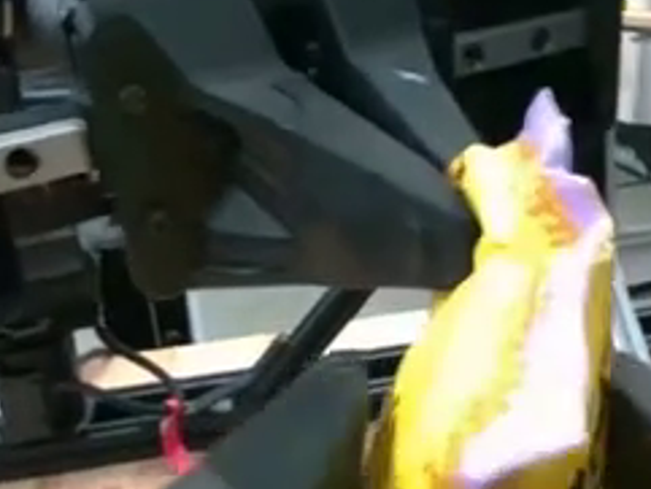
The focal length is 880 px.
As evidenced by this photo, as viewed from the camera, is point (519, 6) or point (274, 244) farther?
point (519, 6)

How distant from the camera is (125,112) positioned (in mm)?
156

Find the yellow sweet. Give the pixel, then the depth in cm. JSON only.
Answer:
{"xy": [495, 376], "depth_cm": 9.7}

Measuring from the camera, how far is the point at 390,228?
0.128 metres

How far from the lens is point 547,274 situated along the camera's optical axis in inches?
4.08

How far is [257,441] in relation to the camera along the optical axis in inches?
3.16

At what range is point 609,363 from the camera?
99 millimetres

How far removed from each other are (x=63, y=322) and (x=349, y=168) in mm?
468

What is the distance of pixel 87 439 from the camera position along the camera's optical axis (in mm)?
566

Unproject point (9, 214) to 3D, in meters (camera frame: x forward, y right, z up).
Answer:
(0.175, -0.061, 0.006)

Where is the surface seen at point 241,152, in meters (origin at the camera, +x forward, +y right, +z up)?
(0.159, -0.015, 0.017)

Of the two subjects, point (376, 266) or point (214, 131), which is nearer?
point (376, 266)

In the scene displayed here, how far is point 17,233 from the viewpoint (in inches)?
6.95

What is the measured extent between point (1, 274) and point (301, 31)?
0.076 m

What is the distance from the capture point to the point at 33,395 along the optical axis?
0.563 m

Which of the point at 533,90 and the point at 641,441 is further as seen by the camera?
the point at 533,90

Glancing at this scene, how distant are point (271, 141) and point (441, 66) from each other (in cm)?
5.2
